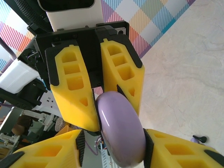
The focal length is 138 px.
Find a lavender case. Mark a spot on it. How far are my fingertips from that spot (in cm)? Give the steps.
Where the fingertips would meet: pixel (112, 136), depth ≈ 9.3 cm
Lavender case: pixel (121, 129), depth ≈ 7.1 cm
Forward = object depth - fingertip depth = 7.1 - 9.3 = -2.2 cm
Right of the fingertips ≈ 0.4 cm
Down from the fingertips ≈ -1.2 cm
Distance = √(forward² + right² + down²) = √((-2.2)² + 0.4² + (-1.2)²) = 2.5 cm
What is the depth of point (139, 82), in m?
0.095
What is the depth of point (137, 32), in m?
0.717
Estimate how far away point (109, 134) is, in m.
0.073
